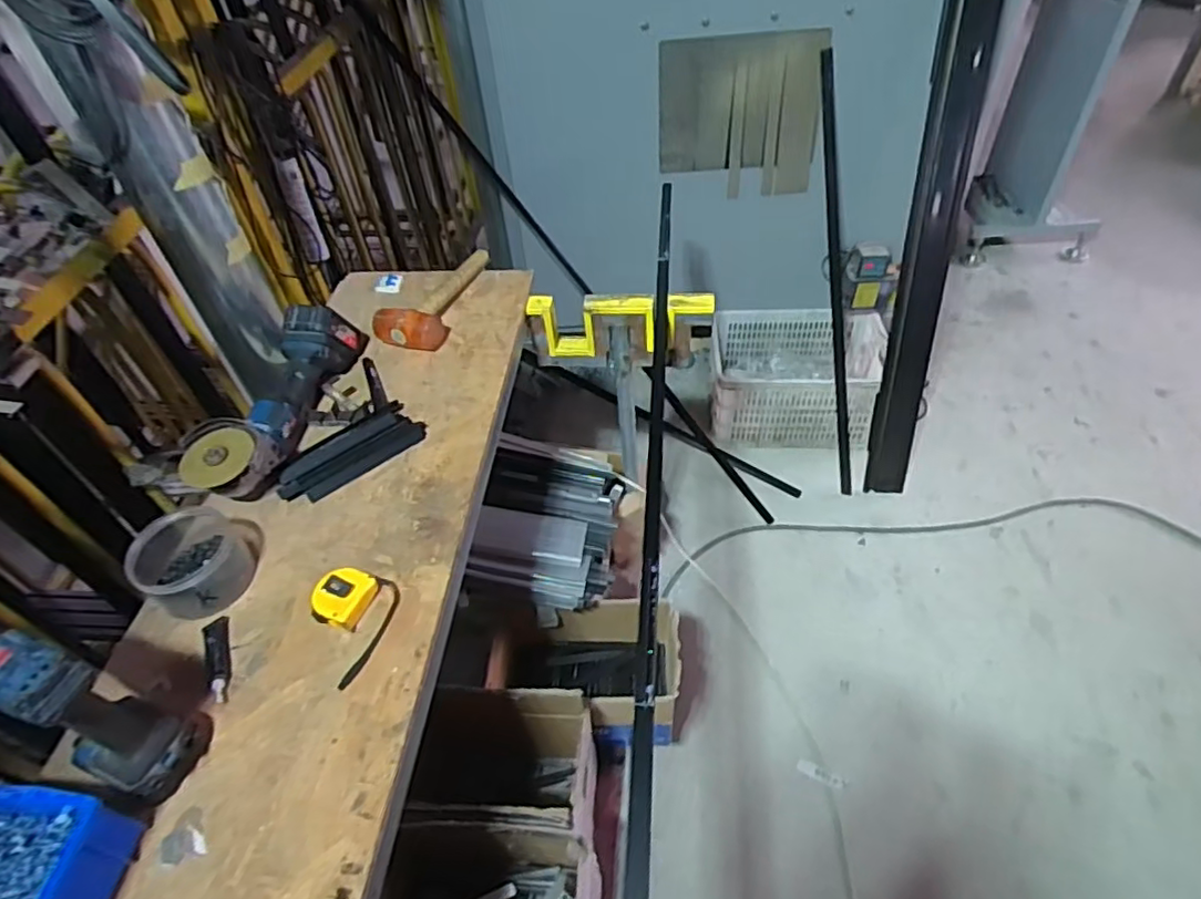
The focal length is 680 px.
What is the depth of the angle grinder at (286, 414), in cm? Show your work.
Endpoints: (341, 316), (200, 491)
Real size ≈ 32.4 cm
Size in the image = √((341 − 200)² + (491 − 316)²) = 225 px
Depth = focal length × real size / size in the image = 680 × 32.4 / 225 = 97.9 cm
